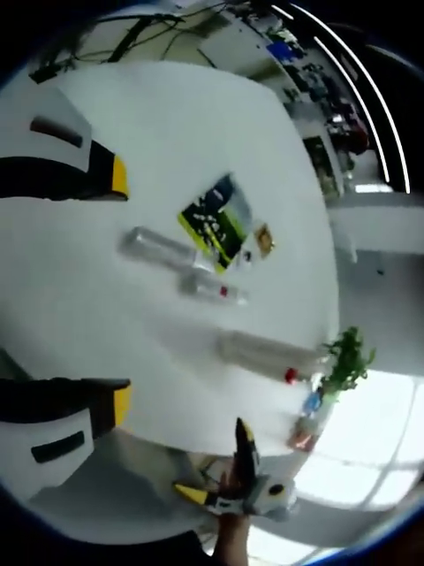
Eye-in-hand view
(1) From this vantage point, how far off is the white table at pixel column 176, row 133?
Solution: 22.3 centimeters from the camera.
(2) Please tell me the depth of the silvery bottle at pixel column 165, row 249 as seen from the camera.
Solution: Looks like 20.6 centimeters.
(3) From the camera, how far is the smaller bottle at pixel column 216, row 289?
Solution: It's about 26.6 centimeters away.
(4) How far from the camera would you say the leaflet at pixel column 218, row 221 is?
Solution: It's about 29.3 centimeters away.
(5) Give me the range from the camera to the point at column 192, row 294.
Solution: Close to 27.2 centimeters.
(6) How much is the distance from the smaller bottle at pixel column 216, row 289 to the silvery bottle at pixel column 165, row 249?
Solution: Best guess: 9.6 centimeters.
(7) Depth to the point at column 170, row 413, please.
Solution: Roughly 25.2 centimeters from the viewpoint.
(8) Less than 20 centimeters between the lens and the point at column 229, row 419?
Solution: Nope.
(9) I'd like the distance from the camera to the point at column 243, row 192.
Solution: It's roughly 33.8 centimeters from the lens.
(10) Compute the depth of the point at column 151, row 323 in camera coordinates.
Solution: It's roughly 23.0 centimeters from the lens.
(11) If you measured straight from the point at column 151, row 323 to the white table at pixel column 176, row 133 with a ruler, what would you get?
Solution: Around 29.5 centimeters, point to point.
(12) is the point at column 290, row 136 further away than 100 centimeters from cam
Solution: Nope.
